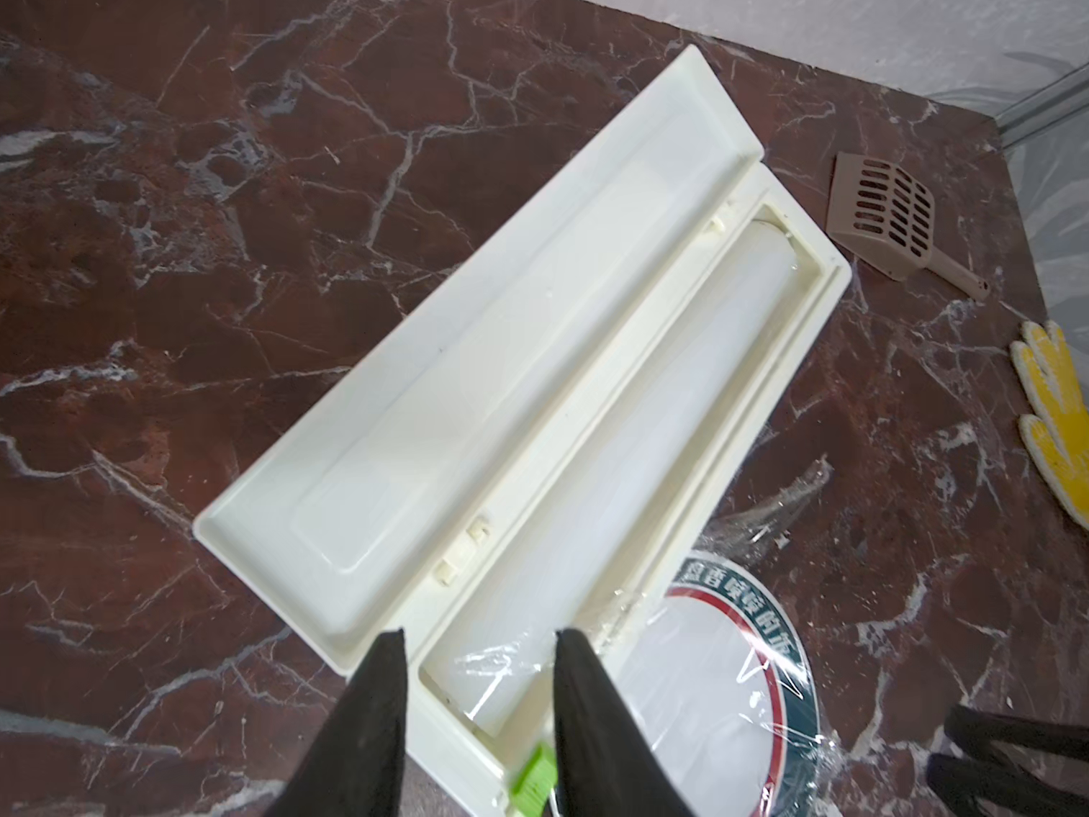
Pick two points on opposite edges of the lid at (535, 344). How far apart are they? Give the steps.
Physical span ~ 32.0 cm
Edge pixels: (267, 602), (754, 136)
Span in the image = sqrt((754 - 267)**2 + (602 - 136)**2) = 674 px
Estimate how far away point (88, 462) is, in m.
0.227
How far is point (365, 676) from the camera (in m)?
0.080
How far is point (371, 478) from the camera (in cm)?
18.6
